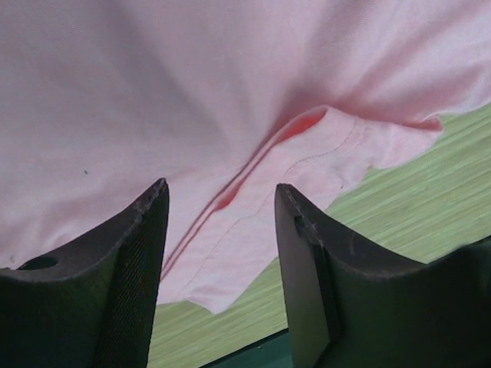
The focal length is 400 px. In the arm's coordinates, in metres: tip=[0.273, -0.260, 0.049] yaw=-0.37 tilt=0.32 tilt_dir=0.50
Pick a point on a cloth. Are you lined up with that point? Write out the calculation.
Cloth: pixel (226, 46)
Where the gripper would land: (208, 133)
Gap right in the picture ≈ 0.007 m
Gap up in the picture ≈ 0.042 m
Picture right, in the arm's axes = (cos(yaw), sin(yaw)) = (cos(-0.37), sin(-0.37)) = (0.932, -0.362)
Picture up, in the arm's axes = (-sin(yaw), cos(yaw)) = (0.362, 0.932)
Move = gap right × picture right + gap up × picture up = 0.007 × (0.932, -0.362) + 0.042 × (0.362, 0.932) = (0.022, 0.037) m
Target = tip + move = (0.273, -0.260) + (0.022, 0.037) = (0.295, -0.223) m
Distance to move = √(0.022² + 0.037²) = 0.043 m
Lined up (within 0.02 m)? 0.043 ≥ 0.02, so no
